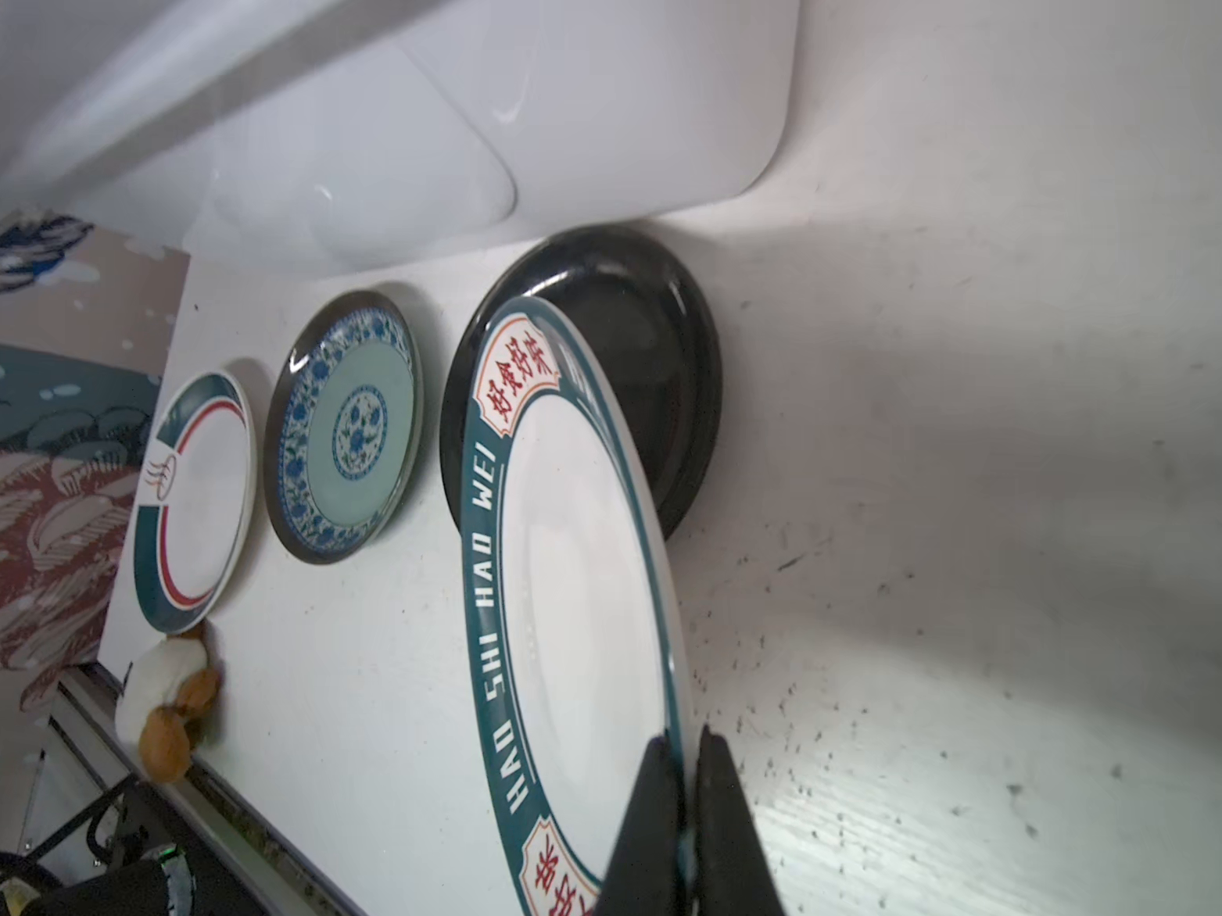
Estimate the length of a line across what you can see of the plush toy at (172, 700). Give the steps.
Real span ≈ 5.4 cm
Edge pixels: (125, 683), (205, 713)
Span in pixels = √((205 − 125)² + (713 − 683)²) = 85 px
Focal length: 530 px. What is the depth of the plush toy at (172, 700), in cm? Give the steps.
Depth = focal length × real span / span in pixels = 530 × 5.4 / 85 = 33.7 cm
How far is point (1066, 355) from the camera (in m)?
0.156
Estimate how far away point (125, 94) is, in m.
0.149
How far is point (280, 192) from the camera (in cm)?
22.8
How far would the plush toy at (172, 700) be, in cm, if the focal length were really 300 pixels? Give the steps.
Depth = focal length × real span / span in pixels = 300 × 5.4 / 85 = 19.1 cm
